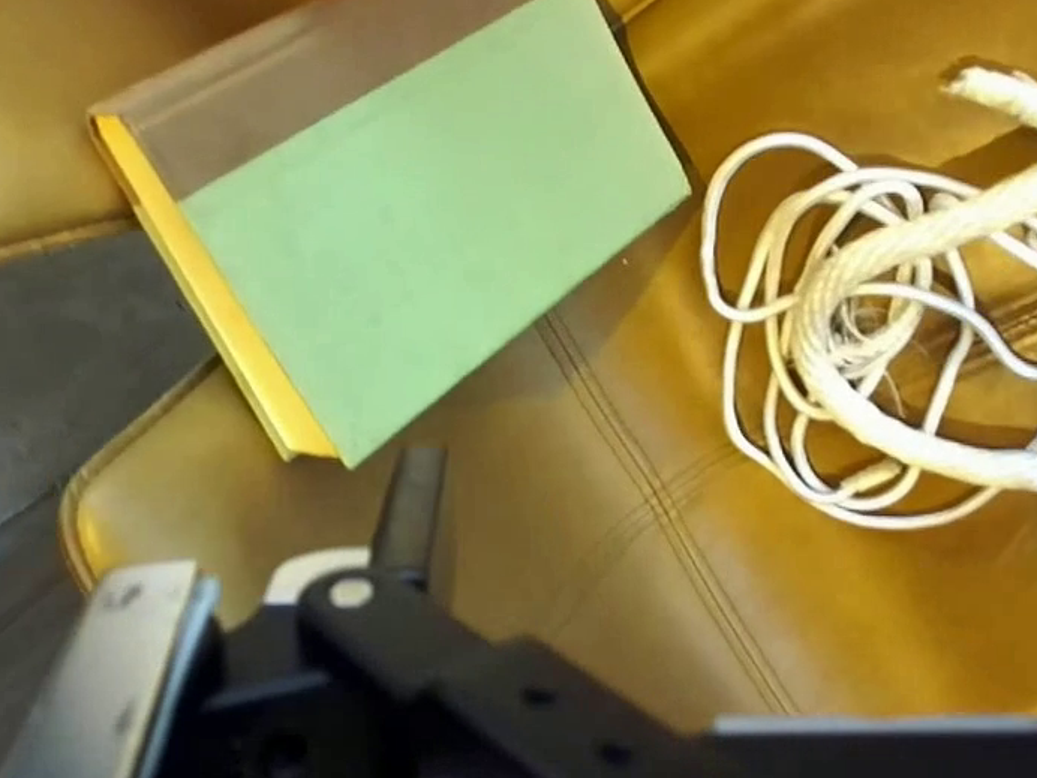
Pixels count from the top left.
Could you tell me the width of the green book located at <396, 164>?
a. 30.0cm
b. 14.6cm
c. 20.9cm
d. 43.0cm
b
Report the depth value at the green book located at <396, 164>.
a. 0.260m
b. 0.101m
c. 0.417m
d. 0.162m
c
